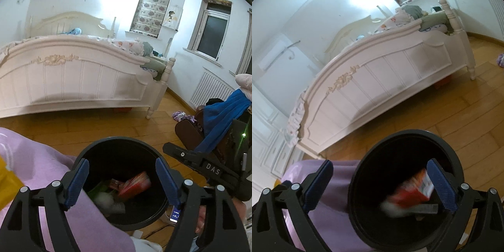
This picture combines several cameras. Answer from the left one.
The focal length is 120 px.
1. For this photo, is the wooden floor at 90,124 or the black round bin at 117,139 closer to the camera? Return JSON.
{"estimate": "black round bin"}
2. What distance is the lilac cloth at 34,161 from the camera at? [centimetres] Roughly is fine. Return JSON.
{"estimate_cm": 14}
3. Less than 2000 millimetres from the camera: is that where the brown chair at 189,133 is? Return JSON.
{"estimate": true}
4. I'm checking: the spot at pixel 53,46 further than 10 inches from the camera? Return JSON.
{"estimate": true}
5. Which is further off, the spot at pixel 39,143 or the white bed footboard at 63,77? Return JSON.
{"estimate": "white bed footboard at 63,77"}
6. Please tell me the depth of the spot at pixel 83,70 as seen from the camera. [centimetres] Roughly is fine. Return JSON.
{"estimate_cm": 71}
